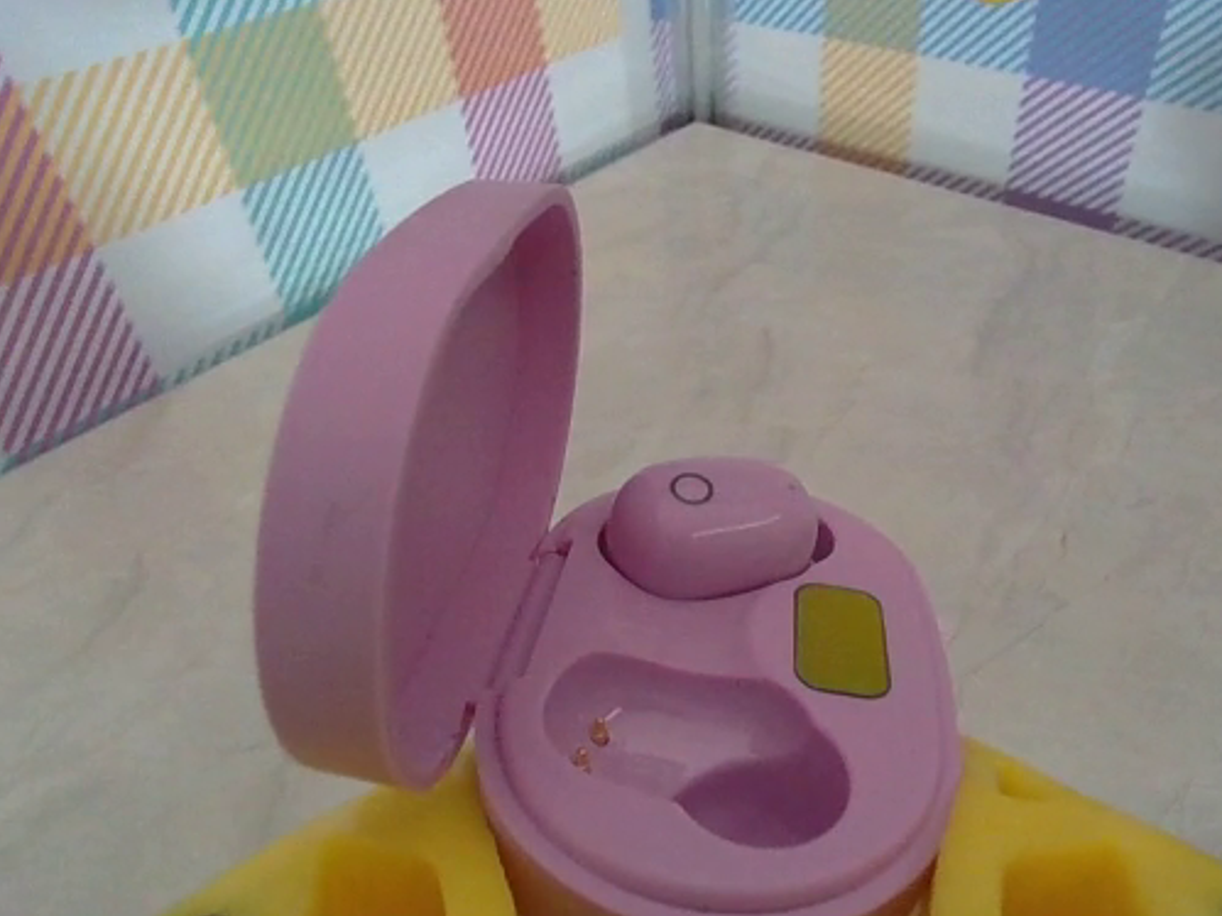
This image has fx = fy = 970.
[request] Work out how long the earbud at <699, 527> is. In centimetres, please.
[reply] 2.1
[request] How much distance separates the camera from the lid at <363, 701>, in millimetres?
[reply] 59
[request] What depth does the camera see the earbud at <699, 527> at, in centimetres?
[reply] 9.2
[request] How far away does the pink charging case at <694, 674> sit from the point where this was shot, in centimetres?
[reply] 8.3
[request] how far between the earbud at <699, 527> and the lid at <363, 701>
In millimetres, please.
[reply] 39
